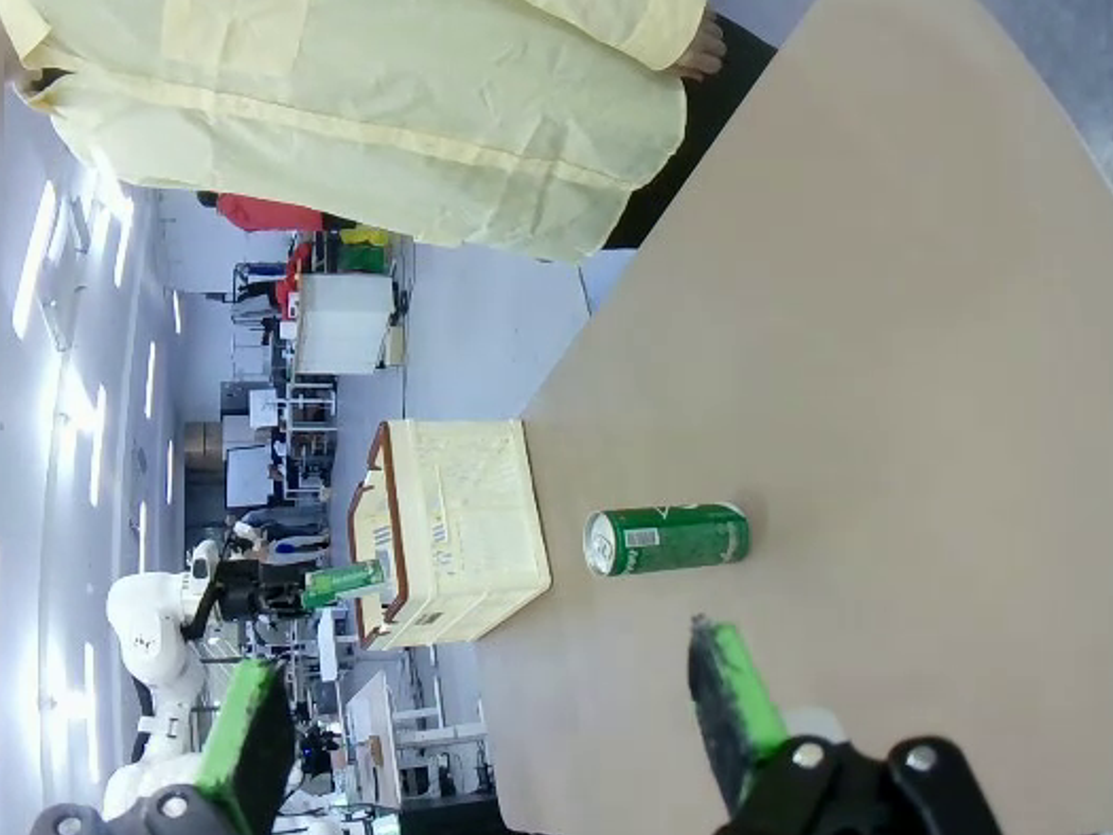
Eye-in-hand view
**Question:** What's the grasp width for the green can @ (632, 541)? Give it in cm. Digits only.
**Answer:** 4.8

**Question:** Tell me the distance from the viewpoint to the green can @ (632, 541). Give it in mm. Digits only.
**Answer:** 569

